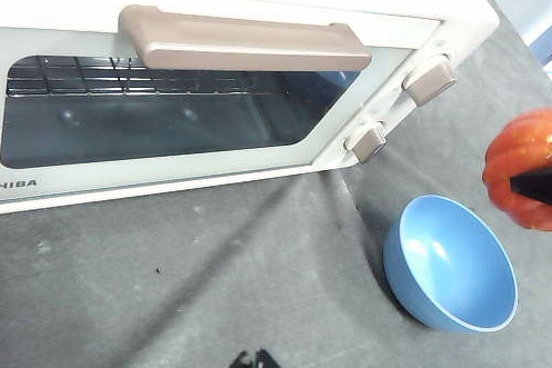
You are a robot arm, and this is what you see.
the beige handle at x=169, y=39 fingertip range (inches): 5.8
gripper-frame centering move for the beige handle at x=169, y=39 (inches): left by 1.4 and up by 3.1
